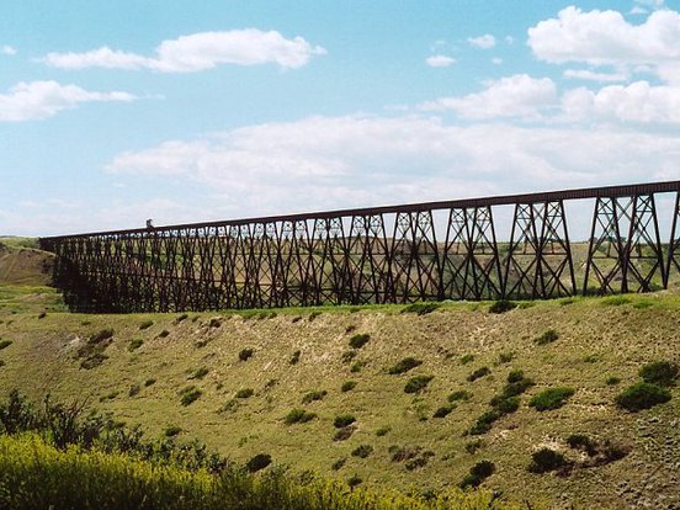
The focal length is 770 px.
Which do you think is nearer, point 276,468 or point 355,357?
point 276,468

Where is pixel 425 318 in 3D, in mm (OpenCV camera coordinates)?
(4684, 3473, 42084)

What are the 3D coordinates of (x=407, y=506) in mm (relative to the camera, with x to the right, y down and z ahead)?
(1564, 5863, 17939)

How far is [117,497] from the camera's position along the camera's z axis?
19.7 metres

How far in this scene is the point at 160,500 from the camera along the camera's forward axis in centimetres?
1941

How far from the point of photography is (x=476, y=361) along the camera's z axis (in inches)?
1388

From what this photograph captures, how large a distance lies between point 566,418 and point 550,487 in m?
4.04

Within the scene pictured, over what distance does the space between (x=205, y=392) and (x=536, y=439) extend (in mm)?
23833

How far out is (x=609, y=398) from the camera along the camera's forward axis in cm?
2732

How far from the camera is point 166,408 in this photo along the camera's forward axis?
44.4 meters

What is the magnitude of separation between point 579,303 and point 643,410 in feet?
35.2

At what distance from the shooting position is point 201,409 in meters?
42.6

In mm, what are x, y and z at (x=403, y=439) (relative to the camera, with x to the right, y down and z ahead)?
(2519, 7305, 30563)

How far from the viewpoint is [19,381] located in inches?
2255

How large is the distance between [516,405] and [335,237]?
28819 mm

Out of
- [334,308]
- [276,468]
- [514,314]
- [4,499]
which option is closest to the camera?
[4,499]

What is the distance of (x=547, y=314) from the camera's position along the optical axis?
3634 centimetres

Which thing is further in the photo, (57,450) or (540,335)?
(540,335)

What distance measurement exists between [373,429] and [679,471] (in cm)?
1336

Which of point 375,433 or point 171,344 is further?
point 171,344

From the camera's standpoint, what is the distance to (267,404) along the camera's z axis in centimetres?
4028

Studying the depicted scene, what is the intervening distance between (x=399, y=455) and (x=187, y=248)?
50.0 m

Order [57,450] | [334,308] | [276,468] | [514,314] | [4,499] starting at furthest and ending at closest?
[334,308]
[514,314]
[276,468]
[57,450]
[4,499]
